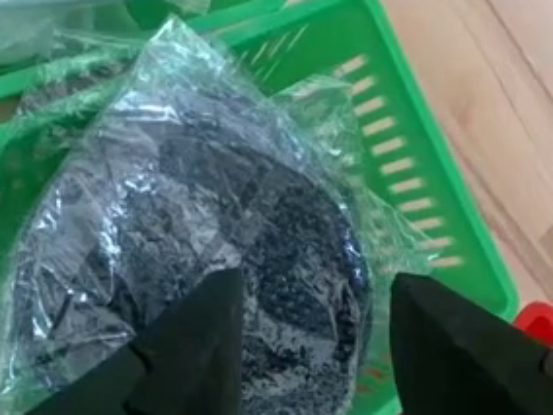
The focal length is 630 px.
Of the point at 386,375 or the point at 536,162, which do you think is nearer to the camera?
the point at 386,375

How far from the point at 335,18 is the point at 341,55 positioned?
0.014 m

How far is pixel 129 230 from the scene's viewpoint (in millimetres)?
139

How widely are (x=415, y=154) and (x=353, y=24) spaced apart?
4.4 cm

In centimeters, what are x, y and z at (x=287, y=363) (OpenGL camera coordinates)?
(0.2, -3.7, -15.4)

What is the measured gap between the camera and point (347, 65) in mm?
199

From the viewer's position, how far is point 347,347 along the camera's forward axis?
6.38 inches

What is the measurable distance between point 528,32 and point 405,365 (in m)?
0.238

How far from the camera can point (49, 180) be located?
150 millimetres

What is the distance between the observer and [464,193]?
19.3 cm

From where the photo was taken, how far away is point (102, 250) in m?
0.136

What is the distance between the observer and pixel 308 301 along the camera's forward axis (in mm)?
154

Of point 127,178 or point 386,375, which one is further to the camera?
point 386,375

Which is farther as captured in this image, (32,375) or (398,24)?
(398,24)

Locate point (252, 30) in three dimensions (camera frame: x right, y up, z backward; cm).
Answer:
(-0.7, 4.8, -16.9)

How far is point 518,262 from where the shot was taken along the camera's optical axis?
27.4 cm

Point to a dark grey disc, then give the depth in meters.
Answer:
[199,238], 0.143 meters

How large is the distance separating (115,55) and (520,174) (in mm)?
196
